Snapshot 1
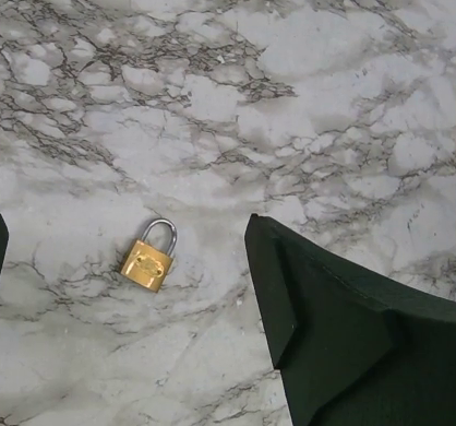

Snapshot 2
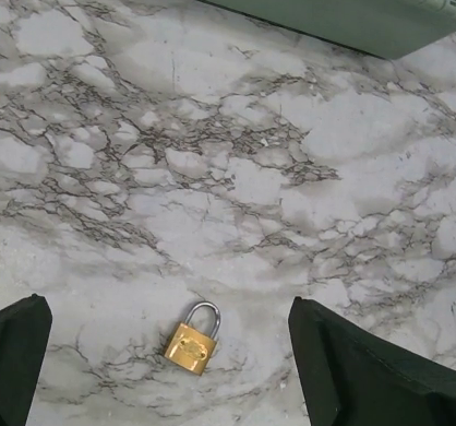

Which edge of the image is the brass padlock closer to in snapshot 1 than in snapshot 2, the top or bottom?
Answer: top
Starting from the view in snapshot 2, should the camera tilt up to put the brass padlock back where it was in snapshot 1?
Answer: no
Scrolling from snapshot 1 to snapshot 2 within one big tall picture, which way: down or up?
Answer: up
